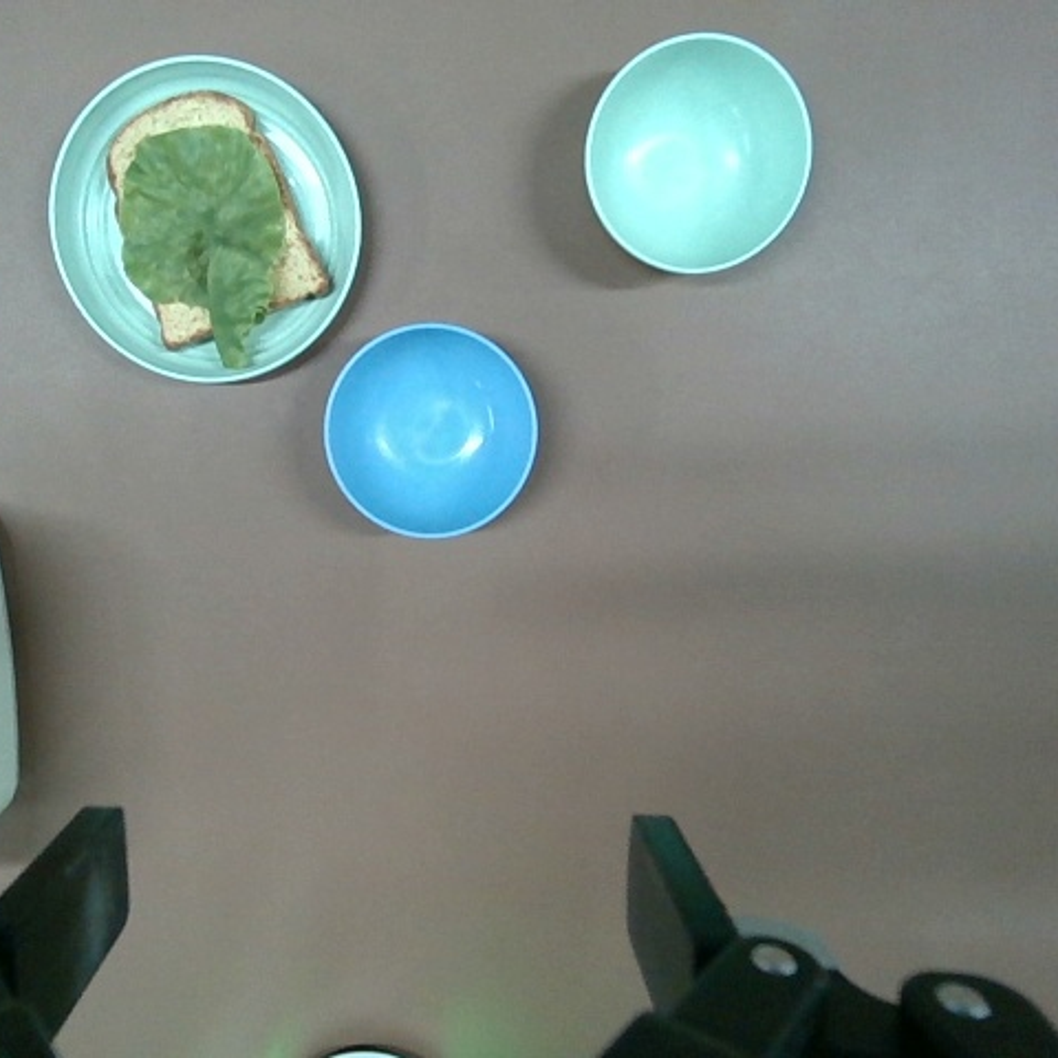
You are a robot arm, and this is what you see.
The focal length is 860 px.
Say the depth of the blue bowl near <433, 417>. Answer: Looks like 58.0 cm.
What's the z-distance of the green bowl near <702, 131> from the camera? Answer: 53.4 cm, roughly.
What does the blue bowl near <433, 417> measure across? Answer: My estimate is 13.4 cm.
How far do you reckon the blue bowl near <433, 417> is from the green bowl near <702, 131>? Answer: Close to 24.7 cm.
